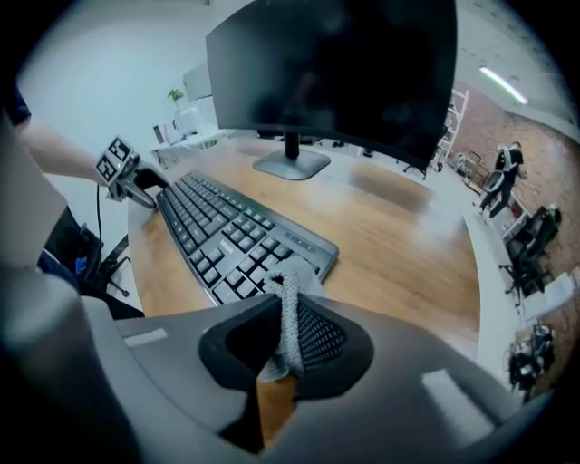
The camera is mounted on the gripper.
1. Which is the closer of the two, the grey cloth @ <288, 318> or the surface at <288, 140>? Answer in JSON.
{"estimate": "grey cloth @ <288, 318>"}
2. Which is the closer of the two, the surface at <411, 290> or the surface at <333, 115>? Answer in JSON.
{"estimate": "surface at <411, 290>"}
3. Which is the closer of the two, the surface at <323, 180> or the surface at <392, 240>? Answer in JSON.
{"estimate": "surface at <392, 240>"}
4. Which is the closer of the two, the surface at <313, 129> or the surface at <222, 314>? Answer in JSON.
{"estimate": "surface at <222, 314>"}
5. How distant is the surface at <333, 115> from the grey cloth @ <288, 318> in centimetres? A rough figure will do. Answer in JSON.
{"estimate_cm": 30}
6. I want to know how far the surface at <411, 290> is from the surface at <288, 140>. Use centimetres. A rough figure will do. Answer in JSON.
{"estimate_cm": 40}
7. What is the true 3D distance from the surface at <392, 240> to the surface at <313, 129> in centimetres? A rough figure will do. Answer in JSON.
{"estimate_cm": 25}
